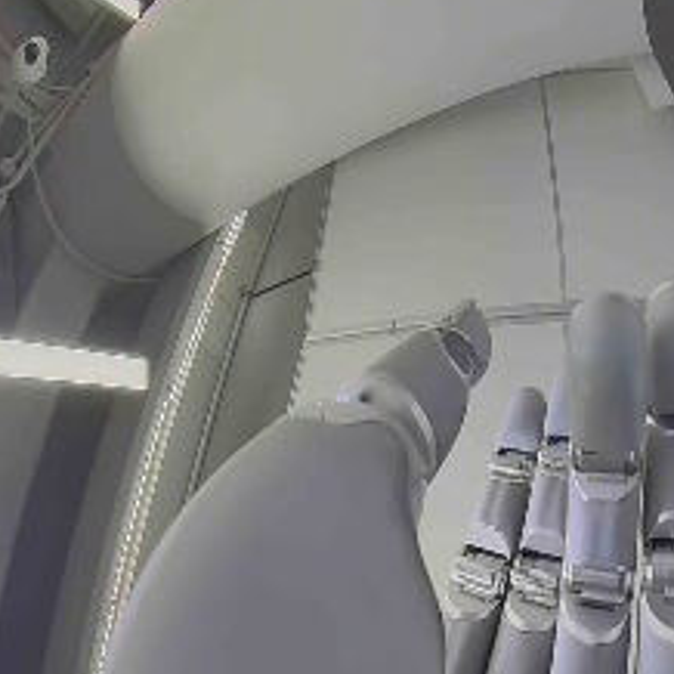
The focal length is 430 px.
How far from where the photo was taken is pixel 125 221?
5.682 feet

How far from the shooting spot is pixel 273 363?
1.944 m

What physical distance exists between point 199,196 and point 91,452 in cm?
102.1

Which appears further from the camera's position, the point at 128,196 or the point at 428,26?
the point at 128,196

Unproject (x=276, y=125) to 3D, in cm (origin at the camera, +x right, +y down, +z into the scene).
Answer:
(-21.0, -58.2, 141.3)

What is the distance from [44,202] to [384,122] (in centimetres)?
141.9

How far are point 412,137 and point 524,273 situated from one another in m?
0.760

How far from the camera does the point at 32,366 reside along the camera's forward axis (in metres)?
1.068

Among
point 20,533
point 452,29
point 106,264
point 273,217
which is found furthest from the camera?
point 273,217

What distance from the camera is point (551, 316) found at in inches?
40.57

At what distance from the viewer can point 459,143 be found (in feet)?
4.957

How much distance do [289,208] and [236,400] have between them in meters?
1.012

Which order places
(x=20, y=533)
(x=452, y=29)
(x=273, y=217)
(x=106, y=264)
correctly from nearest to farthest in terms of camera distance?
(x=452, y=29) → (x=20, y=533) → (x=106, y=264) → (x=273, y=217)

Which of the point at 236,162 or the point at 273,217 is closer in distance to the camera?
the point at 236,162

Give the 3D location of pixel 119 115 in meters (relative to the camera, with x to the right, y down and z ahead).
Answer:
(-0.779, -0.668, 1.402)

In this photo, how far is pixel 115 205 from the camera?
1.671 m

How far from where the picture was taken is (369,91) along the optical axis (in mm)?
1280

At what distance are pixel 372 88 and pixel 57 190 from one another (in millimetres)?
1298

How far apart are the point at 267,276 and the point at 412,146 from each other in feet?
3.386

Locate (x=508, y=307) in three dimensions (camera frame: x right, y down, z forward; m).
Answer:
(0.470, -0.080, 1.114)

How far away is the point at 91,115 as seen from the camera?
4.585 feet

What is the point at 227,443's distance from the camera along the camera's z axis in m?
1.904

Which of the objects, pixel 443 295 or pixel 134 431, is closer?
pixel 443 295
